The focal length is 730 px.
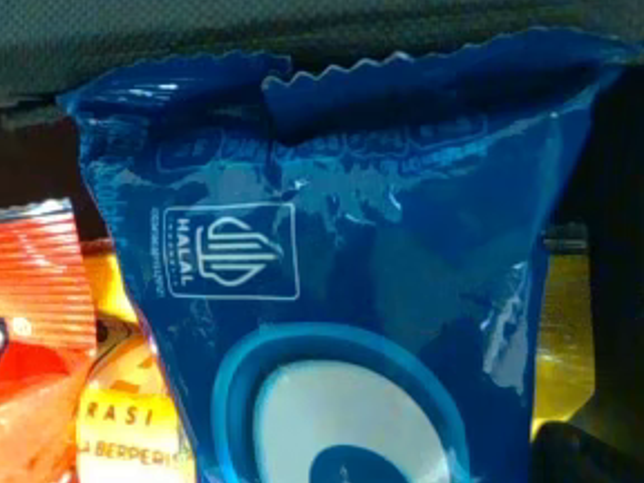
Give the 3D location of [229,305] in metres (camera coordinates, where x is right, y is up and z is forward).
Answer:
(-0.010, -0.007, 0.077)

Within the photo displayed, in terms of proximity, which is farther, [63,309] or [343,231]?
[63,309]

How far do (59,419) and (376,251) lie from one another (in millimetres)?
78

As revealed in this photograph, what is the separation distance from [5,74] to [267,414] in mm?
49

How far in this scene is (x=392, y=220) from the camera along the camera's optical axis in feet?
0.25

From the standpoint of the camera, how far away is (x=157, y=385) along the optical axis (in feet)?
0.40

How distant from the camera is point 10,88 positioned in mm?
79

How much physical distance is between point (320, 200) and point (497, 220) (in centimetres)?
1.7

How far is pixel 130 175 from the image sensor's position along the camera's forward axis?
0.08 metres

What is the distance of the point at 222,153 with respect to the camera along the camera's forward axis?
0.08 meters

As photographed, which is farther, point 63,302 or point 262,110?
point 63,302

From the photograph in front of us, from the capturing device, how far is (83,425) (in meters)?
0.12

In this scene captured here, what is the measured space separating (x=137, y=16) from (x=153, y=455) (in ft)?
0.24

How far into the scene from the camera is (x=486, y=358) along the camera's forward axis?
0.08 metres

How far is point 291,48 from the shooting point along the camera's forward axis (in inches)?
3.10

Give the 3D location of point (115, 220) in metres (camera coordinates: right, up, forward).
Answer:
(-0.023, 0.002, 0.078)

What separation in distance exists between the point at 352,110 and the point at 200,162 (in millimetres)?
17

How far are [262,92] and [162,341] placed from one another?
0.097 feet

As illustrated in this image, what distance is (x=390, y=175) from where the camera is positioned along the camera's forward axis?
75mm

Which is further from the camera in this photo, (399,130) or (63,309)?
(63,309)

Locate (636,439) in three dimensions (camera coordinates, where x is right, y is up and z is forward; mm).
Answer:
(38, -25, 101)
